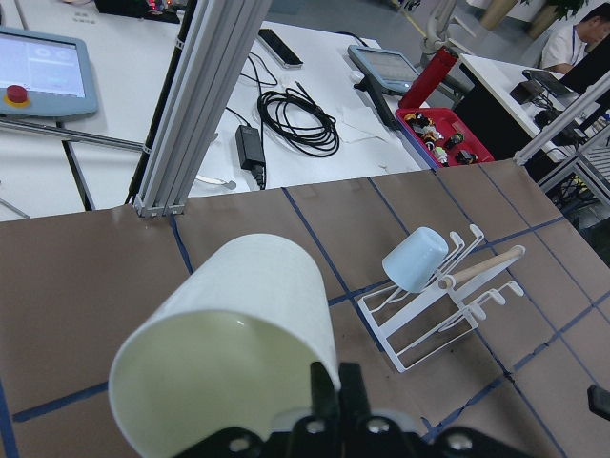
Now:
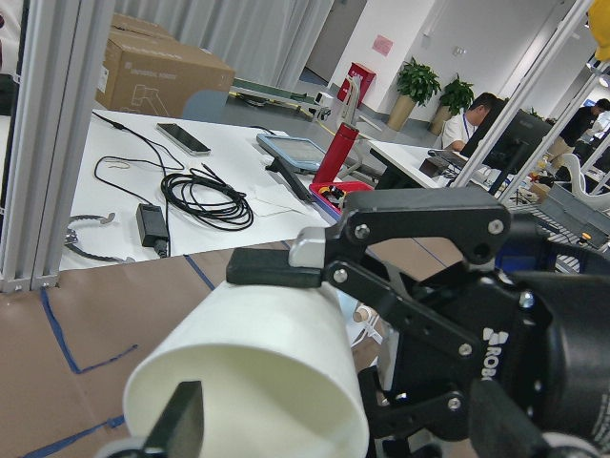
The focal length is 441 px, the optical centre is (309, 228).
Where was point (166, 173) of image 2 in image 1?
[261, 88]
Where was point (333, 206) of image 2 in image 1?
[416, 136]
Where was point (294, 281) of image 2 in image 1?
moved
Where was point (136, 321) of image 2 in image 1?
hidden
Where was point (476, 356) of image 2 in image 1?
moved
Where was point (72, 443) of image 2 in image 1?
hidden
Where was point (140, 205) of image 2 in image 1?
[240, 127]
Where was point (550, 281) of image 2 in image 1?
moved
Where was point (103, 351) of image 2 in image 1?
hidden
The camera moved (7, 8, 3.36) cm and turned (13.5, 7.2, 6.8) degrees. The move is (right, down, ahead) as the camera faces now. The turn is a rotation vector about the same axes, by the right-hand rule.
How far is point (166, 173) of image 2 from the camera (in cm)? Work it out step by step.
Same point in image 1: (261, 88)
Lens distortion: small
With the camera's turn undone = (261, 88) rotated by (-13.5, -7.2, -6.8) degrees = (197, 204)
Disparity in x = 197 − 166 = 31 px
Pixels from centre = 197 − 309 = -112 px
Depth = (focal length × move right − pixels from centre × move ahead) / disparity = (441 × 7 − (-112) × 3.36) / 31 = (3087 − (-376.32)) / 31 = 3463.32 / 31 = 111.7 cm
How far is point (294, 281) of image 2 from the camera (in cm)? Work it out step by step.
Same point in image 1: it moved, so can't triangulate
Depth by eye ≈ 19.0 cm
